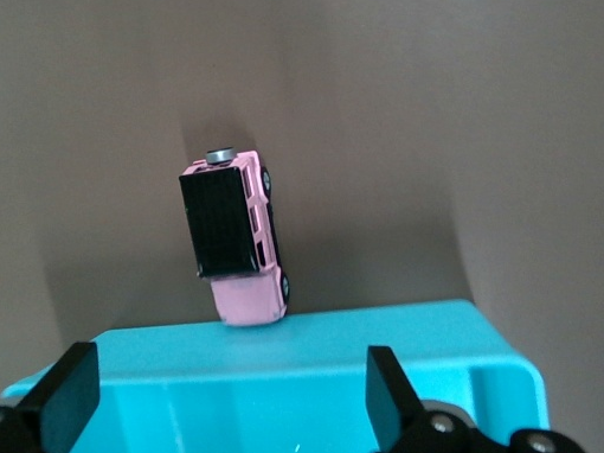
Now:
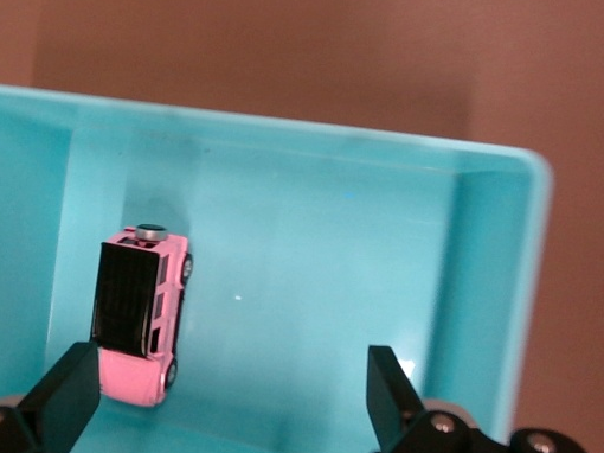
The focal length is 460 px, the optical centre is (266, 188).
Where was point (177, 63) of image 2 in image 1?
[177, 264]
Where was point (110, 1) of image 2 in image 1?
[98, 224]
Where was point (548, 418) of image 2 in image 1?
out of view
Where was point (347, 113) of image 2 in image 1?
[345, 272]
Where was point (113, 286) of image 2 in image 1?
moved
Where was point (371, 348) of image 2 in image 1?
on the gripper
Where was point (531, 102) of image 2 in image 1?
[512, 222]
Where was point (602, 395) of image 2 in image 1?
out of view
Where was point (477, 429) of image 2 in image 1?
on the gripper
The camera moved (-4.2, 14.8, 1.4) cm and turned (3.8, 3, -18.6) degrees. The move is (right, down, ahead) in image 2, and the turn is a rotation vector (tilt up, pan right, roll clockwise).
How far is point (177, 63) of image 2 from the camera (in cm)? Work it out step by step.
In image 1: (177, 264)
Lens distortion: small
With the camera's turn undone = (177, 264) rotated by (-3.8, -3, 18.6) degrees = (126, 259)
Shift in y = 259 - 63 = 196 px
Pixels from centre = 259 - 188 = 71 px
Depth = (focal length * move down - pixels from centre * move ahead) / shift = (460 * 14.8 - 71 * 1.4) / 196 = (6808 - 99.4) / 196 = 6708.6 / 196 = 34.2 cm
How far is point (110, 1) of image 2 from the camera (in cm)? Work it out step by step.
In image 1: (98, 224)
Lens distortion: small
With the camera's turn undone = (98, 224) rotated by (-3.8, -3, 18.6) degrees = (62, 194)
Shift in y = 194 - 1 = 193 px
Pixels from centre = 194 - 188 = 6 px
Depth = (focal length * move down - pixels from centre * move ahead) / shift = (460 * 14.8 - 6 * 1.4) / 193 = (6808 - 8.4) / 193 = 6799.6 / 193 = 35.2 cm
